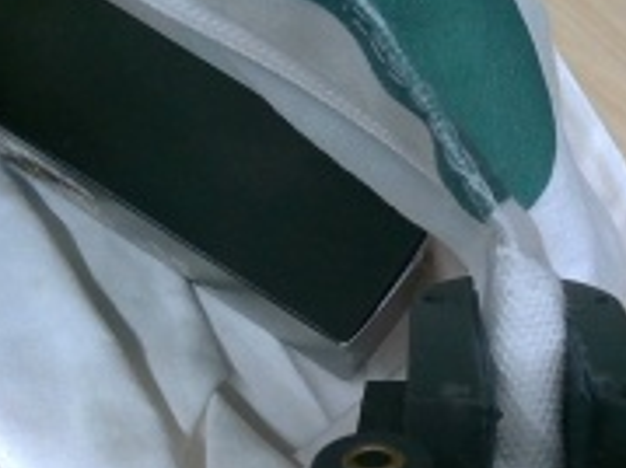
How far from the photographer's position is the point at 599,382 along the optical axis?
0.075 m

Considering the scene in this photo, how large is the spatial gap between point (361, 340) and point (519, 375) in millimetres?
119

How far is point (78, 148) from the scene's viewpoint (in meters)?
0.220

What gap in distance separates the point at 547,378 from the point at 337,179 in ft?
0.439

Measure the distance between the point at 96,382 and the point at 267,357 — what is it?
0.052 metres

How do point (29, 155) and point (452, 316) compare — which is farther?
point (29, 155)

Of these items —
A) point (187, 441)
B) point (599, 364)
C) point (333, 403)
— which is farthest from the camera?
point (333, 403)

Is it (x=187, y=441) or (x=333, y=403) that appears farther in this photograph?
(x=333, y=403)

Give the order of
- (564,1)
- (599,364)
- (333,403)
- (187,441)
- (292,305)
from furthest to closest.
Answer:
(564,1)
(333,403)
(187,441)
(292,305)
(599,364)

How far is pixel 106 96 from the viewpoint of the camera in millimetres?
226

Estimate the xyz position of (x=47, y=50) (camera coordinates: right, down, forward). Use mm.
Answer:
(-72, -51, 232)

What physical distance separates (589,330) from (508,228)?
0.064 ft

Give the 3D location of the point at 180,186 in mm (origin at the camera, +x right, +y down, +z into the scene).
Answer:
(-34, -12, 215)

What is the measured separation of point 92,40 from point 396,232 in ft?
0.338

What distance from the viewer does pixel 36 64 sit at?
9.07 inches

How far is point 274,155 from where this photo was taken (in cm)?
21.8

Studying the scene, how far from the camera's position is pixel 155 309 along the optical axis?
253 millimetres

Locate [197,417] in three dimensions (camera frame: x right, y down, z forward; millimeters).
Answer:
(-33, 54, 229)

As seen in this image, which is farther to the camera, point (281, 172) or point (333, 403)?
point (333, 403)

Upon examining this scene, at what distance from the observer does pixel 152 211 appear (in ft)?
0.699

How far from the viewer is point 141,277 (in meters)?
0.258

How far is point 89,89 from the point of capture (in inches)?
8.94
